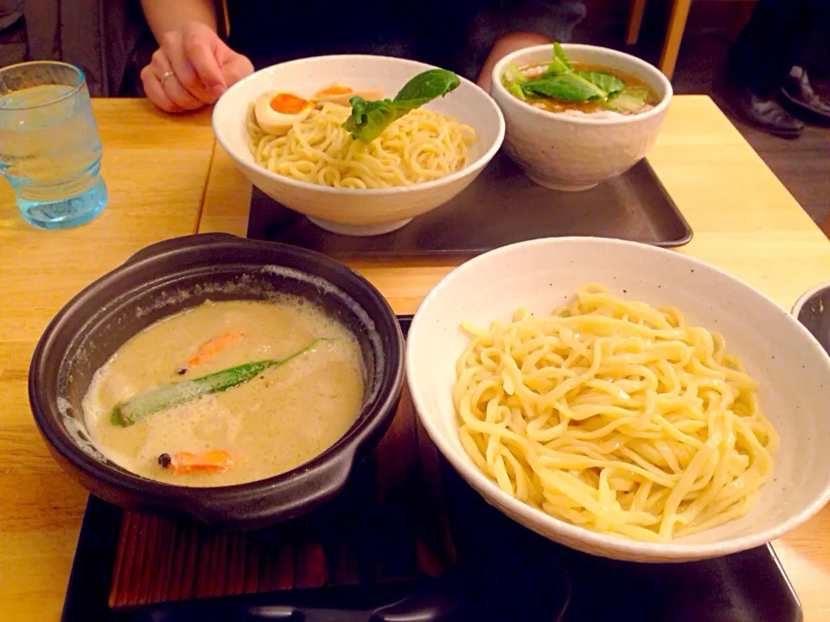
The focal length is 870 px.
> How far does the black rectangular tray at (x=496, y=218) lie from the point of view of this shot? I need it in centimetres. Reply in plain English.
The camera is 64.4 cm from the black rectangular tray at (x=496, y=218).
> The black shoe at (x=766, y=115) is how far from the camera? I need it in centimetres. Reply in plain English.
Looks like 145.4 cm.
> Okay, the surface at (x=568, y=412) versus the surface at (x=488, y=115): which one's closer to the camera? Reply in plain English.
The surface at (x=568, y=412), I think.
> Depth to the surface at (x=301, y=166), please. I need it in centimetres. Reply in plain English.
The camera is 62.9 cm from the surface at (x=301, y=166).
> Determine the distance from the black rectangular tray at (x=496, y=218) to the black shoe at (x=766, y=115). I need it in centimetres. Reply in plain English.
Close to 100.0 cm.
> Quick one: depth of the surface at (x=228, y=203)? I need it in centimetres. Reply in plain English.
Roughly 64.7 cm from the viewpoint.
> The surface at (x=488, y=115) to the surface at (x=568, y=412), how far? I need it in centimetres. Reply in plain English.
About 27.7 cm.
